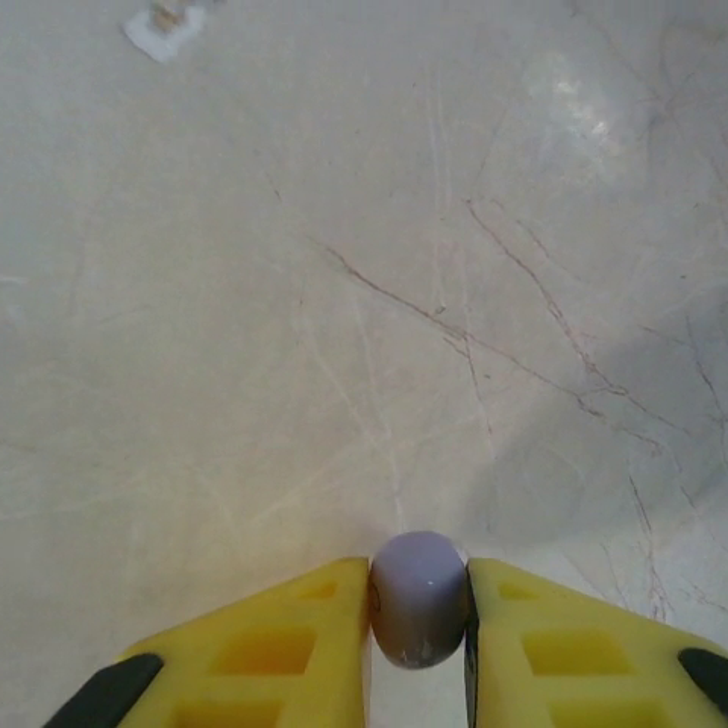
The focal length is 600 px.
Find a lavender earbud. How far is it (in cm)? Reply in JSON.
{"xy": [419, 605], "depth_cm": 8.1}
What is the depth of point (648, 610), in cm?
13.4
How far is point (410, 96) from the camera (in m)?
0.080
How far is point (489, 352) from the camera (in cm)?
9.7
